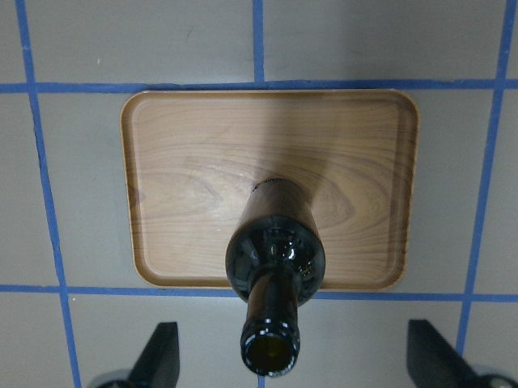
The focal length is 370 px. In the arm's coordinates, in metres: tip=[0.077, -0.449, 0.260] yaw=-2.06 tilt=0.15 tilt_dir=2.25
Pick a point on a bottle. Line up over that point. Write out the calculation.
Bottle: pixel (276, 258)
Going straight down, the gripper lands at: (287, 253)
Gap right in the picture ≈ -0.007 m
Gap up in the picture ≈ -0.002 m
Picture right, in the arm's axes = (cos(yaw), sin(yaw)) = (cos(-2.06), sin(-2.06)) = (-0.470, -0.883)
Picture up, in the arm's axes = (-sin(yaw), cos(yaw)) = (0.883, -0.470)
Move = gap right × picture right + gap up × picture up = -0.007 × (-0.470, -0.883) + (-0.002) × (0.883, -0.470) = (0.002, 0.007) m
Goal = tip + move = (0.077, -0.449) + (0.002, 0.007) = (0.079, -0.442) m
Length of the move = √(0.002² + 0.007²) = 0.007 m
Lined up before the move (within 0.02 m)? 0.007 < 0.02, so yes
